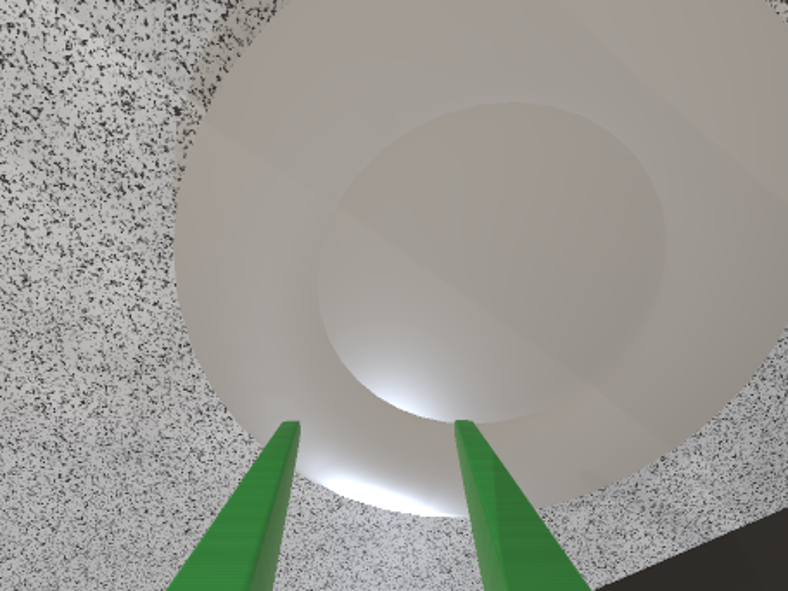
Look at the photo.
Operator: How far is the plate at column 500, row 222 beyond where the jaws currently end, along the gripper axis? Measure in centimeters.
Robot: 8.5 cm
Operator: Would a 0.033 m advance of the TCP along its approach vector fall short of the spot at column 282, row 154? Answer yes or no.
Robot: yes
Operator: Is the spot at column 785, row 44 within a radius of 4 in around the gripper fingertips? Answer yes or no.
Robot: no
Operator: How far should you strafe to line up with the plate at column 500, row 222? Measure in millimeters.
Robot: right by 51 mm
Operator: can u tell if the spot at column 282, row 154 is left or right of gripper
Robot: left
